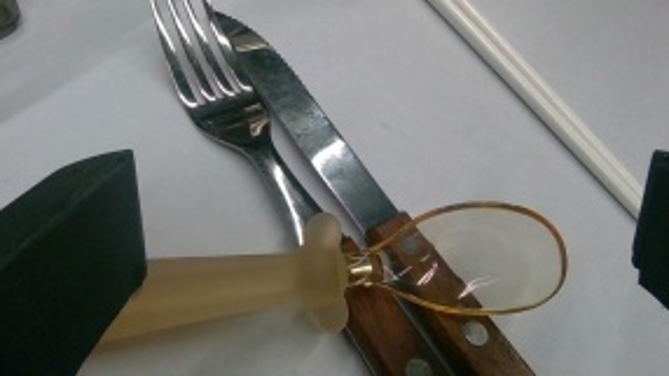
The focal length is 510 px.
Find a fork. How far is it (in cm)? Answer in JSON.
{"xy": [218, 99], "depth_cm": 16.4}
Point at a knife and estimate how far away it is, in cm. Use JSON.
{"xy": [445, 363], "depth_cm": 11.5}
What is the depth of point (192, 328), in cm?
12.1
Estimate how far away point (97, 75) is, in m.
0.168
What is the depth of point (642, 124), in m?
0.194
